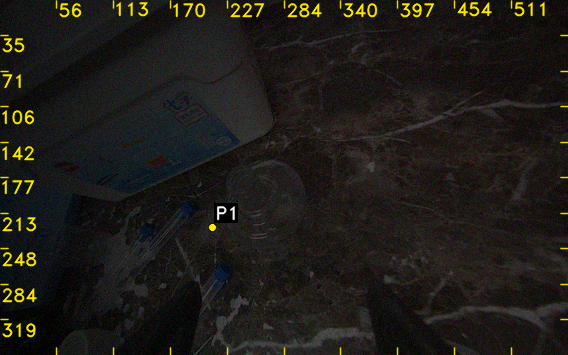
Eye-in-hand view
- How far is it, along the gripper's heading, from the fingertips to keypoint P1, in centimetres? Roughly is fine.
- approximately 13 cm
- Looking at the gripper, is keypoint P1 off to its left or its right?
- left
